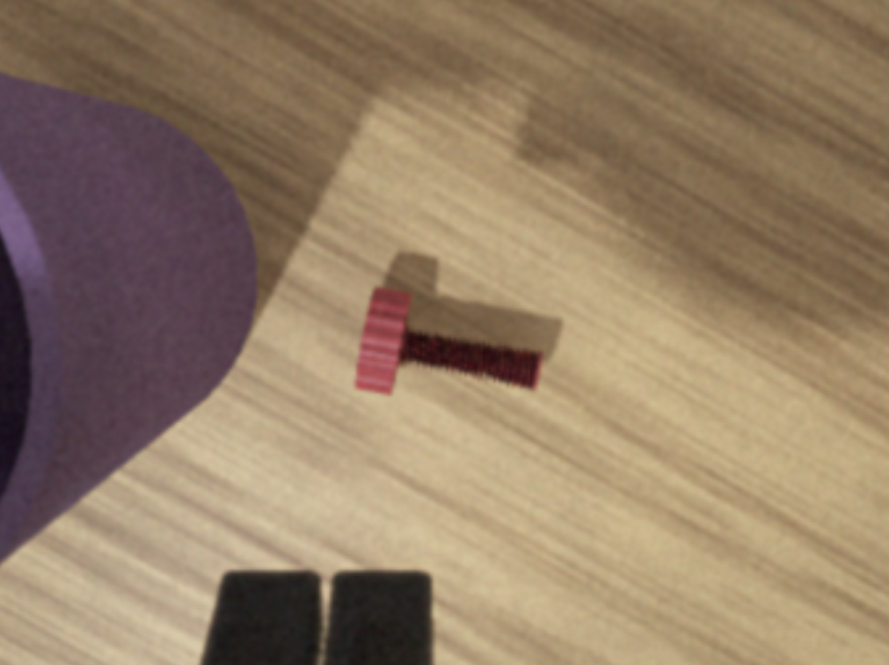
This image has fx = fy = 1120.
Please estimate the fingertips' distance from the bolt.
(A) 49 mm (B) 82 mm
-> B
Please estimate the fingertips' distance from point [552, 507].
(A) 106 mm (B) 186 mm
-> A
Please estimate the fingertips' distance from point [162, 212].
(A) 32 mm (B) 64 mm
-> B
